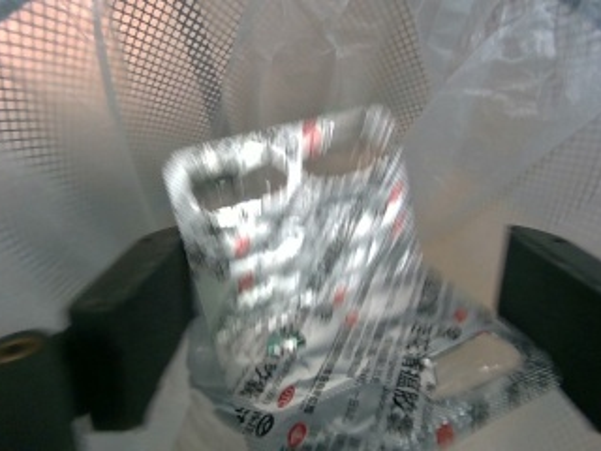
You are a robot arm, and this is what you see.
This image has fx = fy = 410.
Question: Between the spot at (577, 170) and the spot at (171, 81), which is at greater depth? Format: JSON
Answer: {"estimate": "spot at (171, 81)"}

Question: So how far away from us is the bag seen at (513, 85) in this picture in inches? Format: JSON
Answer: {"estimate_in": 5.5}

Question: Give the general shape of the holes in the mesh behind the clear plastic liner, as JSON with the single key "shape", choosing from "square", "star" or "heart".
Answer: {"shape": "square"}

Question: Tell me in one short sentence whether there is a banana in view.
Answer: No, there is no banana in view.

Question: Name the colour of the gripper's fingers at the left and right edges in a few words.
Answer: Black

